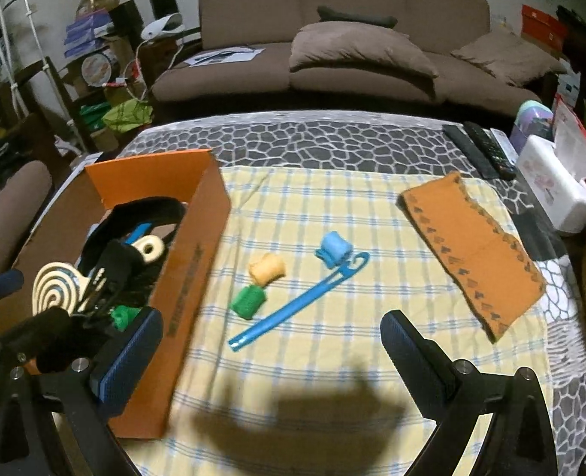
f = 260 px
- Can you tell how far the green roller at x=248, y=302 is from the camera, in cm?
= 24.6
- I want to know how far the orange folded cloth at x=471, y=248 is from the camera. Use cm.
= 26.9
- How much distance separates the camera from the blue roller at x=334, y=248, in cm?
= 27.3
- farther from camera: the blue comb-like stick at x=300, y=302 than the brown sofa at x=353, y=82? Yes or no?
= no
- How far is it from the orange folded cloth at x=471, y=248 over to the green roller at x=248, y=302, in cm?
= 26.6
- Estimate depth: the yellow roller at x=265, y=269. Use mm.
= 264
